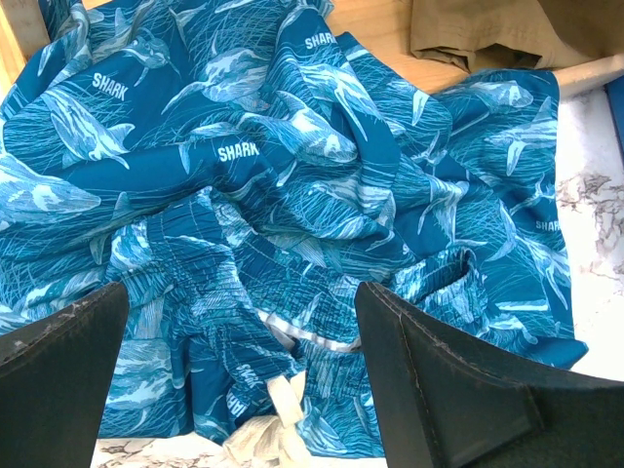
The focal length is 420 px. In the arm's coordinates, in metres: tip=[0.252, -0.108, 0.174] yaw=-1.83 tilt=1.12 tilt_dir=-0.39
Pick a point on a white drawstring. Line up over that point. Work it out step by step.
White drawstring: pixel (289, 398)
Where the gripper would land: (204, 310)
Offset right in the picture ≈ 0.052 m
Offset up in the picture ≈ -0.050 m
Picture right, in the arm's axes = (cos(yaw), sin(yaw)) = (cos(-1.83), sin(-1.83)) = (-0.256, -0.967)
Picture up, in the arm's axes = (-sin(yaw), cos(yaw)) = (0.967, -0.256)
Move = offset right · picture right + offset up · picture up = 0.052 · (-0.256, -0.967) + (-0.050) · (0.967, -0.256) = (-0.062, -0.037) m
New position = tip + move = (0.252, -0.108) + (-0.062, -0.037) = (0.190, -0.145) m
Distance to move = √((-0.062)² + (-0.037)²) = 0.072 m
Lined up already (within 0.02 m)? 0.072 ≥ 0.02, so no
